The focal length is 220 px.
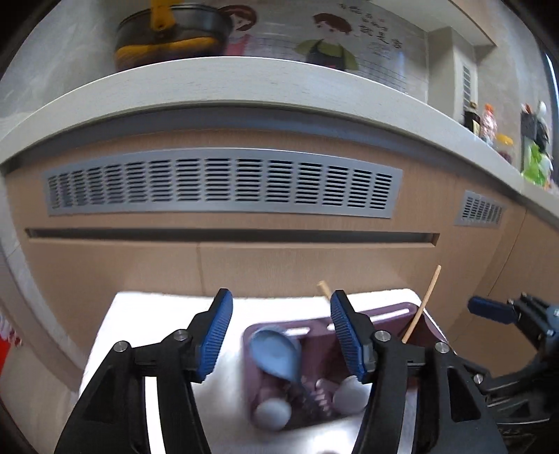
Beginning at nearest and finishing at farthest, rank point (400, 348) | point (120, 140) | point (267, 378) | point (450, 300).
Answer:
point (400, 348)
point (267, 378)
point (120, 140)
point (450, 300)

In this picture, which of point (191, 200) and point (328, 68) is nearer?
point (328, 68)

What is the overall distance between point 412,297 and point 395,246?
0.121 metres

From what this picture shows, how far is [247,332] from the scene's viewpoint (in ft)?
0.530

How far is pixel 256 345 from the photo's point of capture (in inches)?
5.42

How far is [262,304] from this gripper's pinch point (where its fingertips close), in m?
0.210

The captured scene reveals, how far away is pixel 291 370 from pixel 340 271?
216mm

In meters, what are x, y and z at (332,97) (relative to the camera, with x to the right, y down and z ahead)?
(0.057, -0.151, 0.194)

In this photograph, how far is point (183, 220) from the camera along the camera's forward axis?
26.0cm

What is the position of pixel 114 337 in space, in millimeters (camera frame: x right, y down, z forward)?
(-232, 142, 209)

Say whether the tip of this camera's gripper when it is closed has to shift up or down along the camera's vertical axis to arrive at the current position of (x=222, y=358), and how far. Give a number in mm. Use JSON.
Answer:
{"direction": "down", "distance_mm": 116}

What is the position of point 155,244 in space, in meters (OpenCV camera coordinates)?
(-0.180, 0.012, 0.275)

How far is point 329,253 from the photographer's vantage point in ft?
1.050

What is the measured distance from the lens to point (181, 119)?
0.666 ft

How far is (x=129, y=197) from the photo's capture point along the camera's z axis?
23.2 centimetres

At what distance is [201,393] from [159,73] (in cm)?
35.0

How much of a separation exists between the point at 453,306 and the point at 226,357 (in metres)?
0.704

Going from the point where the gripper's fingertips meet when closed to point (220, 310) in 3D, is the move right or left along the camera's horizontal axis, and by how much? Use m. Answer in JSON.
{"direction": "left", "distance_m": 0.029}

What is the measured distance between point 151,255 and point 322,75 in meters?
0.326

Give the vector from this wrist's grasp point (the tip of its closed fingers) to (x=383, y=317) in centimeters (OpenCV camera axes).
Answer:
(9.9, 4.4, 4.8)

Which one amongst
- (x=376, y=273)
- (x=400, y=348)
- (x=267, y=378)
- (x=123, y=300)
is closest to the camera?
(x=400, y=348)

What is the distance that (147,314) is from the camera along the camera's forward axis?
0.860ft

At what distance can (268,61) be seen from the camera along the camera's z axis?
0.167m

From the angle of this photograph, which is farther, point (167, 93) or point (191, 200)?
point (191, 200)

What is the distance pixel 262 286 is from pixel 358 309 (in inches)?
6.43

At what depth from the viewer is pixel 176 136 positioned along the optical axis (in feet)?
0.691
